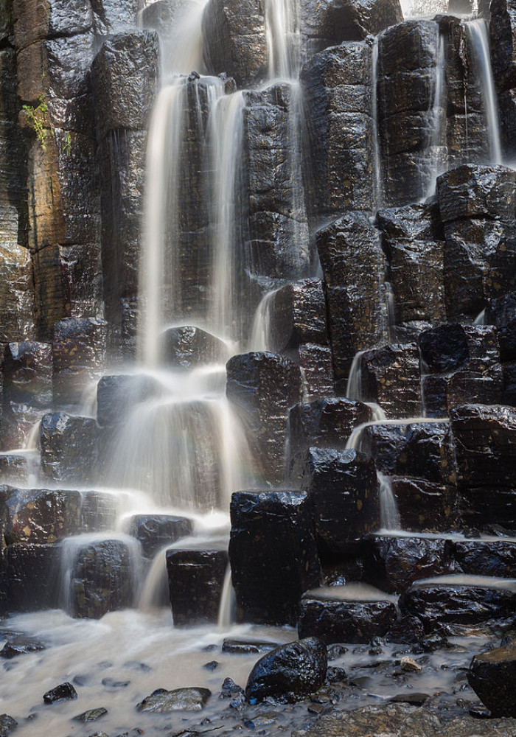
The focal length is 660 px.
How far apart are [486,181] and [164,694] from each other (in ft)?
26.3

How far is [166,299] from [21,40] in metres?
5.69

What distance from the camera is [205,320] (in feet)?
34.8

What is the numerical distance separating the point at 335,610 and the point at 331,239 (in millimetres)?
5848

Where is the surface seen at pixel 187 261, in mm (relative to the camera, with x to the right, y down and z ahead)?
(-1173, -1787, 10945)

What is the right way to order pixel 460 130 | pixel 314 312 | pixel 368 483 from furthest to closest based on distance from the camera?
pixel 460 130, pixel 314 312, pixel 368 483

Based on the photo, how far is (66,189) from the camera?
11.4 meters

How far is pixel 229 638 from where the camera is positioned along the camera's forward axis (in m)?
4.35

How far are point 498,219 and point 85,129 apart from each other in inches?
286

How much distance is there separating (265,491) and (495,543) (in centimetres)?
169

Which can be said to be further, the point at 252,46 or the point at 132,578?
the point at 252,46

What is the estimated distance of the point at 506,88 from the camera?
10977mm

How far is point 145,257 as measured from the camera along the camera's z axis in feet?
35.7

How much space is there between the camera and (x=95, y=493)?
21.2 feet

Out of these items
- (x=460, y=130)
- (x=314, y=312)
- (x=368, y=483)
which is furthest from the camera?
(x=460, y=130)

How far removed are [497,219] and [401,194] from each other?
2114 millimetres

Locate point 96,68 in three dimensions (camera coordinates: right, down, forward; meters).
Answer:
(-2.77, -5.16, 11.31)

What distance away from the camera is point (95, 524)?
6379mm

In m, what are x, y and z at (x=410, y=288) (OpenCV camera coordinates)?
(2.13, -1.11, 9.13)

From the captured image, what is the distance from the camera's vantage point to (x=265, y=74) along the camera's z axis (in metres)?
12.0

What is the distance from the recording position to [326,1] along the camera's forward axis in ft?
41.0

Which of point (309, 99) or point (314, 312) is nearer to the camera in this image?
point (314, 312)
